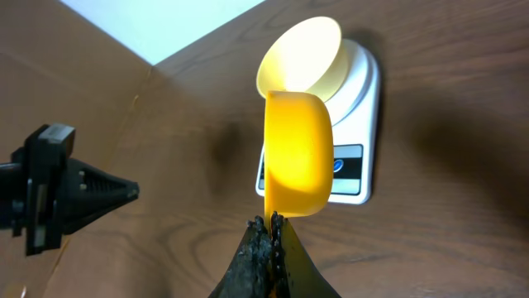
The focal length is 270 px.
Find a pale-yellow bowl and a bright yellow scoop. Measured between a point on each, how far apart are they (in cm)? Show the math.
Pale-yellow bowl: pixel (303, 66), depth ≈ 36.2 cm
Bright yellow scoop: pixel (298, 129), depth ≈ 11.1 cm
Difference across the image ≈ 11.0 cm
Depth difference = 36.2 - 11.1 = 25.1 cm
Distance = √(difference across the image² + depth difference²) = √(11.0² + 25.1²) = 27.4 cm
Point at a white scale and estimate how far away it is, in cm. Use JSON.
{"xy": [351, 106], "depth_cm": 30.1}
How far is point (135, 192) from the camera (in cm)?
31.0
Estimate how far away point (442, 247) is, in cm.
22.0
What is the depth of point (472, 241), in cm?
21.0
